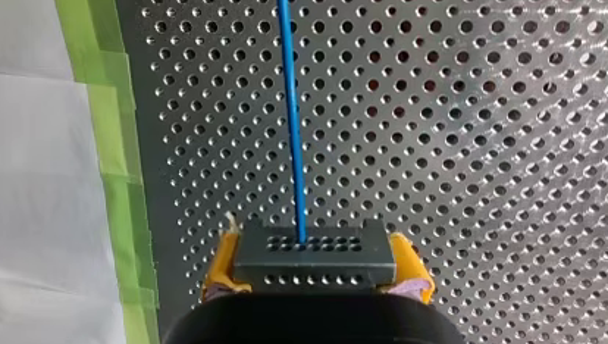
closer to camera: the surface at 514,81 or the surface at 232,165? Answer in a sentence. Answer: The nearer to the camera, of the surface at 514,81 and the surface at 232,165, is the surface at 514,81.
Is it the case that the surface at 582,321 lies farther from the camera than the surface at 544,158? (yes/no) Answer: yes
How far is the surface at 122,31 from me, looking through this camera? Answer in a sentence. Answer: The surface at 122,31 appears at a camera distance of 0.346 meters.
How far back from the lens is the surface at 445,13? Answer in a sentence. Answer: From where the picture was taken, the surface at 445,13 is about 0.300 meters away.
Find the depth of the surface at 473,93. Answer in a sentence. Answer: Seen from the camera, the surface at 473,93 lies at a depth of 0.318 meters.
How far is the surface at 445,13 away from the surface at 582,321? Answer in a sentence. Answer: As the crow flies, the surface at 445,13 to the surface at 582,321 is 0.286 meters.
